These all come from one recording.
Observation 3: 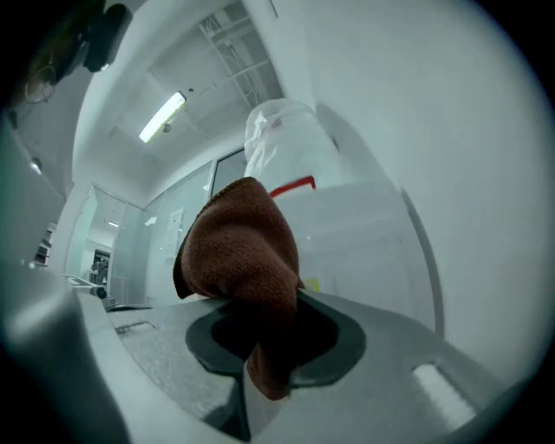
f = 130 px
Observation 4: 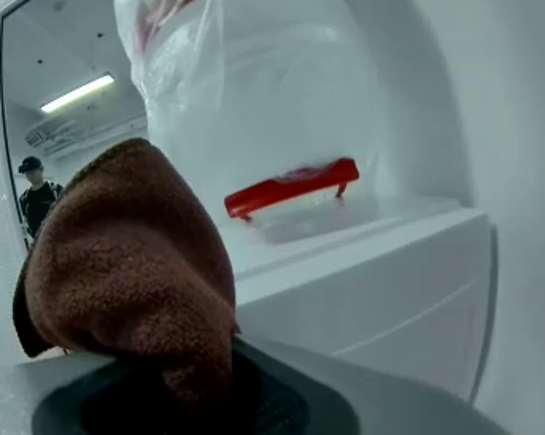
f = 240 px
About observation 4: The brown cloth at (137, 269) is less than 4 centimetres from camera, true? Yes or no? No.
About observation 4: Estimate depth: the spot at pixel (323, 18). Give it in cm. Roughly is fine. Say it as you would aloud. Seventeen centimetres.
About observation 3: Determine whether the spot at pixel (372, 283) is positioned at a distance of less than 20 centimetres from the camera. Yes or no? Yes.
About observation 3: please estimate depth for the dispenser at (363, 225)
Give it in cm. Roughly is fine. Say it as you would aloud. Eleven centimetres.
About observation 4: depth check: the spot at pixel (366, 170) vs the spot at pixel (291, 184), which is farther The spot at pixel (366, 170).
